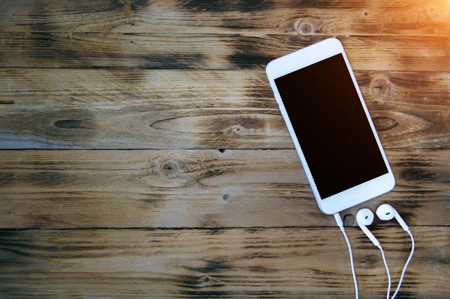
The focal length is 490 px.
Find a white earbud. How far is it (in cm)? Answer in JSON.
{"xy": [366, 221], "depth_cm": 41.0}
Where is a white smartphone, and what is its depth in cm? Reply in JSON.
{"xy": [330, 125], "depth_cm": 41.0}
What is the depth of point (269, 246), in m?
0.41
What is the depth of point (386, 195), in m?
0.42
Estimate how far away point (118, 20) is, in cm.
41.8
